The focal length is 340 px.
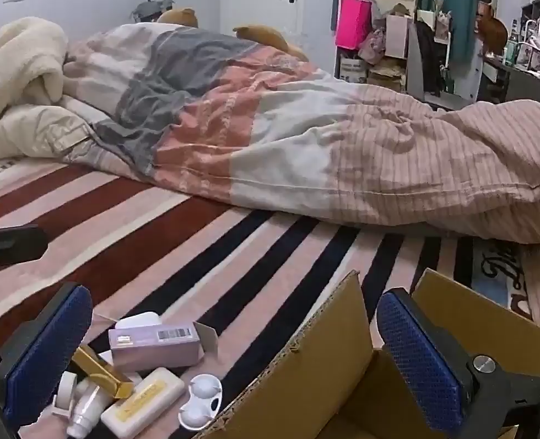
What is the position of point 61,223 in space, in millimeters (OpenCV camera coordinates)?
(-324, 12, 461)

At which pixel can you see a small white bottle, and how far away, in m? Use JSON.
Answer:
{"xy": [86, 413], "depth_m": 0.234}

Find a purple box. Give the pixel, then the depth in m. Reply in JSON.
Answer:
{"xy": [158, 344], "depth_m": 0.288}

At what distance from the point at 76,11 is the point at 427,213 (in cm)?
251.8

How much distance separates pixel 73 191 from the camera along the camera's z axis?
1.755ft

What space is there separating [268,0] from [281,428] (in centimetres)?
339.2

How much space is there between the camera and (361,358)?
21.8 cm

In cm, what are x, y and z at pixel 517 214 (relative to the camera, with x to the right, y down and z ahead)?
(38.1, 0.2, 41.9)

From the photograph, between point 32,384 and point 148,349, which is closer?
point 32,384

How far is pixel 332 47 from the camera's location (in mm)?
2717

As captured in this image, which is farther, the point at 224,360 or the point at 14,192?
the point at 14,192

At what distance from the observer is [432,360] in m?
0.082

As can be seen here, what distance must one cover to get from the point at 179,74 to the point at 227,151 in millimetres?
262

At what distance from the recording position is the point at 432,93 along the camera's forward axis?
1725 millimetres

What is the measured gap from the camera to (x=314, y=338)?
171mm

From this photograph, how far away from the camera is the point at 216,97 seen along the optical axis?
57.7 centimetres

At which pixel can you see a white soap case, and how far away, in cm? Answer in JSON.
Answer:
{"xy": [144, 402], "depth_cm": 26.0}

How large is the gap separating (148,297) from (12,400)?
1.116 feet

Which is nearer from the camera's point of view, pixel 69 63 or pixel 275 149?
pixel 275 149

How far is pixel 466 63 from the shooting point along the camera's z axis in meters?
2.165

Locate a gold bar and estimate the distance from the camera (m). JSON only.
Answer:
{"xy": [103, 372], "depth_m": 0.262}
